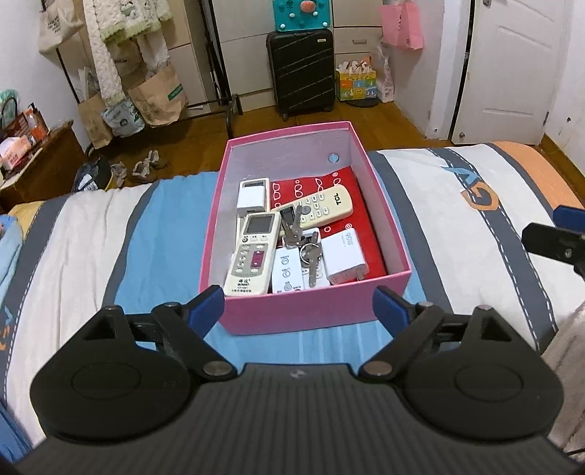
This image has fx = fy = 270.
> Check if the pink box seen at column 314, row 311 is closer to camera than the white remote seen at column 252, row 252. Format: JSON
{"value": true}
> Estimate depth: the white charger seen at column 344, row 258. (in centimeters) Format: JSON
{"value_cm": 32.0}
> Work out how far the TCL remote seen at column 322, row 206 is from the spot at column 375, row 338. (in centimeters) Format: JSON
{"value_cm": 19.7}
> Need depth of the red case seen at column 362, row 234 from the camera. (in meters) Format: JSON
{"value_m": 0.358}
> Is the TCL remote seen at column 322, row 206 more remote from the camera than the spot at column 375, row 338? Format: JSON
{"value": true}
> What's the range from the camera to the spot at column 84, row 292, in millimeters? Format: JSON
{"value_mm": 372}
